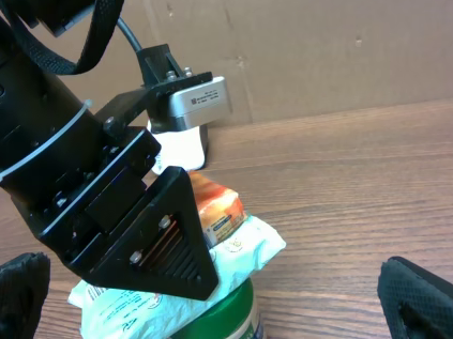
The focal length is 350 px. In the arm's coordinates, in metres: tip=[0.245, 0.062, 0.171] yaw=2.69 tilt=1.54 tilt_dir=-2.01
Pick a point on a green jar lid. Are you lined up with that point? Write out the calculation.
Green jar lid: at (220, 322)
Going straight down, the gripper lands: below the image
Gap right in the image ~ -0.026 m
Gap up in the image ~ 0.064 m
Image right, in the arm's axes = (cos(yaw), sin(yaw)) = (cos(2.69), sin(2.69)) = (-0.900, 0.436)
Image up, in the arm's axes = (-sin(yaw), cos(yaw)) = (-0.436, -0.900)
Move = gap right * image right + gap up * image up = -0.026 * (-0.900, 0.436) + 0.064 * (-0.436, -0.900) = (-0.005, -0.069) m
New position = tip + move = (0.245, 0.062) + (-0.005, -0.069) = (0.240, -0.007) m
Length of the move = sqrt((-0.005)**2 + (-0.069)**2) = 0.069 m
Lined up (within 0.02 m)? 0.069 >= 0.02, so no
